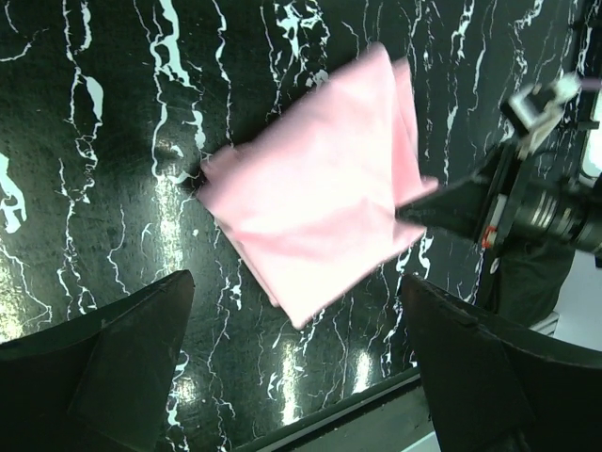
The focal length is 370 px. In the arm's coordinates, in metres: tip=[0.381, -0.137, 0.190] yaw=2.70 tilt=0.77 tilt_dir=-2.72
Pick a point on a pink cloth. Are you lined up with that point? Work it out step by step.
Pink cloth: at (304, 198)
Spot straight below the gripper: (180, 194)
Offset right in the picture: about 0.094 m
Offset up in the picture: about -0.007 m
Picture right, in the arm's axes = (cos(yaw), sin(yaw)) = (cos(2.70), sin(2.70)) = (-0.904, 0.427)
Picture up, in the arm's axes = (-sin(yaw), cos(yaw)) = (-0.427, -0.904)
Move = offset right * picture right + offset up * picture up = 0.094 * (-0.904, 0.427) + (-0.007) * (-0.427, -0.904) = (-0.082, 0.046) m
Target = tip + move = (0.381, -0.137) + (-0.082, 0.046) = (0.299, -0.091) m
Length of the move = sqrt((-0.082)^2 + 0.046^2) = 0.094 m
Lined up (within 0.02 m)? 0.094 >= 0.02, so no
